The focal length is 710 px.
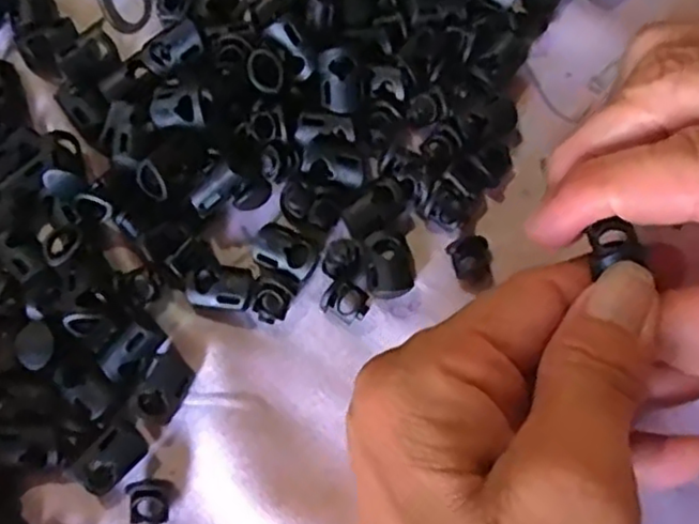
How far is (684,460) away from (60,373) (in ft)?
0.576

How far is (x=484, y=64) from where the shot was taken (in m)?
0.237

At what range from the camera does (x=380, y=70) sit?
0.232m

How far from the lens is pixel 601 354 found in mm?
159

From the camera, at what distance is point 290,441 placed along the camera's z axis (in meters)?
0.211

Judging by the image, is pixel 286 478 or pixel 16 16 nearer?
pixel 286 478

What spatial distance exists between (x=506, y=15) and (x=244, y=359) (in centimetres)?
14.2

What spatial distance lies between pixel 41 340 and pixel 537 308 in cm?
13.9

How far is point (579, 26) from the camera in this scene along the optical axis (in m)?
0.247

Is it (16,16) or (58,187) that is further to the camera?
(16,16)

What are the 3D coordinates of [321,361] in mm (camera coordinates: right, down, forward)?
(-9, 31, 220)

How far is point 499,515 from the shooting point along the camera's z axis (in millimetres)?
135

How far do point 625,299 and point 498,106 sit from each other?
0.090 metres

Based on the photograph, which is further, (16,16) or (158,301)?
(16,16)

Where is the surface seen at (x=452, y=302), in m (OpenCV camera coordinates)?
(0.032, 0.013, 0.225)

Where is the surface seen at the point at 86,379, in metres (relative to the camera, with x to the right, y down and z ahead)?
(-0.078, 0.035, 0.210)

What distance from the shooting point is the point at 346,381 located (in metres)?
0.218

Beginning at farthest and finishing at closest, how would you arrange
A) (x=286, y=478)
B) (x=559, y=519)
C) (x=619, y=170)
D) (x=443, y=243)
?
(x=443, y=243) → (x=286, y=478) → (x=619, y=170) → (x=559, y=519)

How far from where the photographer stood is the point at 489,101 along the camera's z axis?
0.234m

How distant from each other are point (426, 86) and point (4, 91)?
5.47 inches

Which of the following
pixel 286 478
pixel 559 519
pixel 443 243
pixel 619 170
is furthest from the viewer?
pixel 443 243

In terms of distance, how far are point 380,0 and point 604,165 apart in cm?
10.8

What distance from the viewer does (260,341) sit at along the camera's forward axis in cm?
22.1
